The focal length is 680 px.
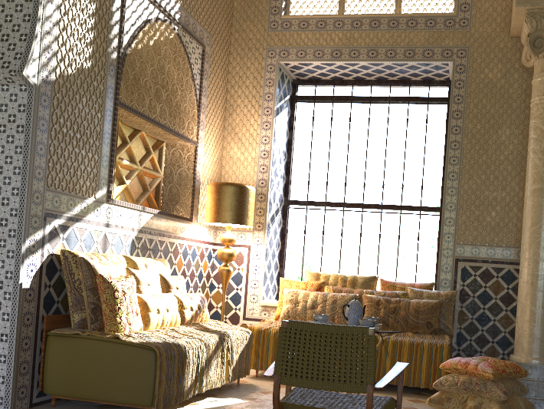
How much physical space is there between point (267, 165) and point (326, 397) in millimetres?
6904

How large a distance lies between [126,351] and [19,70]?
2.78 m

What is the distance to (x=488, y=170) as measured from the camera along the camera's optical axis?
33.6 feet

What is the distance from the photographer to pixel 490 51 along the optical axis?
1046 cm

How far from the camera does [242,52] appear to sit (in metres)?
11.6

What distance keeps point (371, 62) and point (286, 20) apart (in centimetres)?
159

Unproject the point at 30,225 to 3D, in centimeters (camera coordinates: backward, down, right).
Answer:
(-668, 21, -231)

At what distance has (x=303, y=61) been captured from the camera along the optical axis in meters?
11.3

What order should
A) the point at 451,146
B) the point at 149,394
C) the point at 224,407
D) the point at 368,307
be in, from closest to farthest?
the point at 149,394 → the point at 224,407 → the point at 368,307 → the point at 451,146

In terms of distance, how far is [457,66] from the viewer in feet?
34.7

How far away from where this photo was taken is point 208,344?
24.9ft

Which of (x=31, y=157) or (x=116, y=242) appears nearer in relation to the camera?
(x=31, y=157)

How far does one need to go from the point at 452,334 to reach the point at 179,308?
13.2ft

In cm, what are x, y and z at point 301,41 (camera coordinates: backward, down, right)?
(-1134, -262, 49)

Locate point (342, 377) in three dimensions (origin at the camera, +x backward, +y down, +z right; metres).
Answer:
(-4.13, 1.07, 0.44)

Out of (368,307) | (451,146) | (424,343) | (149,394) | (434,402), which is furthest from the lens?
(451,146)

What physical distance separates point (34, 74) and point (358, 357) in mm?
4380

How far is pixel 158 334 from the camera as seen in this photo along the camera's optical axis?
725 cm

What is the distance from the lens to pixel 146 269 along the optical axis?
8439mm

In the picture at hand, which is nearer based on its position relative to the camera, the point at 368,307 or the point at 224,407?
the point at 224,407

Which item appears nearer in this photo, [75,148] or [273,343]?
[75,148]

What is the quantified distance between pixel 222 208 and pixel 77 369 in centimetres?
402

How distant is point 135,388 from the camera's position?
6.46 meters
